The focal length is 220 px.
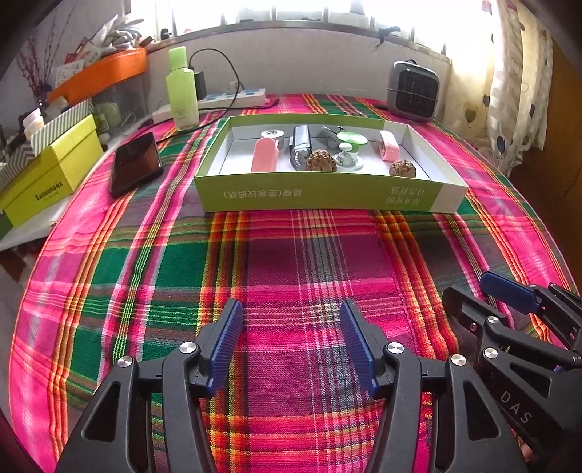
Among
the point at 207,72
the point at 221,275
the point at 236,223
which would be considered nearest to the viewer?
the point at 221,275

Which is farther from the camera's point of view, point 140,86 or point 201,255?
point 140,86

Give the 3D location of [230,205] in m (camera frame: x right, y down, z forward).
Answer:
(-0.047, -0.033, 0.171)

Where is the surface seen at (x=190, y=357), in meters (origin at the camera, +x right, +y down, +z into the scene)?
(-0.036, 0.040, 0.069)

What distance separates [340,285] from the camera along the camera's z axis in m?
0.14

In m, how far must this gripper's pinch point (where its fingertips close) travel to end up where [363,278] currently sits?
0.05

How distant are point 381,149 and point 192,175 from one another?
8.75 inches

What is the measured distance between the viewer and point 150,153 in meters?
0.24

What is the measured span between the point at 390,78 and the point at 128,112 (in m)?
0.63

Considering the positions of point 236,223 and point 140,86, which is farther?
point 140,86

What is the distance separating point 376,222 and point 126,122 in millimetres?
611

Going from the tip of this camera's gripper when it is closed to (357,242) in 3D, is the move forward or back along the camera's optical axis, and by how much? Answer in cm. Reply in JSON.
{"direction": "forward", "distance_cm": 2.7}

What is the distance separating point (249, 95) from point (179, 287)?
403 millimetres

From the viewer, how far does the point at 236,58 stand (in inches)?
17.03

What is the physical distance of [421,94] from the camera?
1.087 feet

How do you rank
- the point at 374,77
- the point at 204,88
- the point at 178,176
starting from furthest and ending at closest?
the point at 374,77, the point at 204,88, the point at 178,176

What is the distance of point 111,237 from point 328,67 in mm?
647

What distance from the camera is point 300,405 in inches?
3.60

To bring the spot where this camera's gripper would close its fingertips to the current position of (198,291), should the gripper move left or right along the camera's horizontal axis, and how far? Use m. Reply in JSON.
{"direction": "left", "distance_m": 0.058}

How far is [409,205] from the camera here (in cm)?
17.5

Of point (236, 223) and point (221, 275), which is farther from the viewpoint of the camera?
point (236, 223)

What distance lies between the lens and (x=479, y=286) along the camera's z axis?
0.428 ft

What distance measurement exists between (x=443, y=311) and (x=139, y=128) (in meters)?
0.62

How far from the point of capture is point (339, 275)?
0.463 feet

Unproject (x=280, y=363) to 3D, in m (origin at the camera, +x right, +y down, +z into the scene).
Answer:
(-0.005, 0.061, 0.106)

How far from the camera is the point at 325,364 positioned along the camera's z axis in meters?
0.10

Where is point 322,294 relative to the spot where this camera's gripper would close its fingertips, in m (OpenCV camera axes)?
(0.019, -0.006, 0.002)
